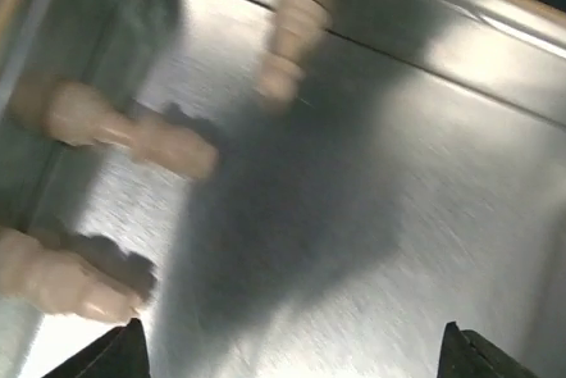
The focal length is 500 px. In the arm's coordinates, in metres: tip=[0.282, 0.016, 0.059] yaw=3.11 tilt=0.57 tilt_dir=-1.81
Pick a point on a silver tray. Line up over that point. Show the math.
Silver tray: pixel (479, 163)
Going straight down, the gripper lands at: (272, 315)
Error right in the image ≈ 0.065 m
Error up in the image ≈ 0.046 m
Image right, in the arm's axes = (cos(yaw), sin(yaw)) = (cos(3.11), sin(3.11)) = (-1.000, 0.032)
Image up, in the arm's axes = (-sin(yaw), cos(yaw)) = (-0.032, -1.000)
Move = error right × image right + error up × image up = 0.065 × (-1.000, 0.032) + 0.046 × (-0.032, -1.000) = (-0.066, -0.044) m
Goal = tip + move = (0.282, 0.016) + (-0.066, -0.044) = (0.216, -0.028) m
Length of the move = √((-0.066)² + (-0.044)²) = 0.079 m
Lined up already (within 0.02 m)? 0.079 ≥ 0.02, so no
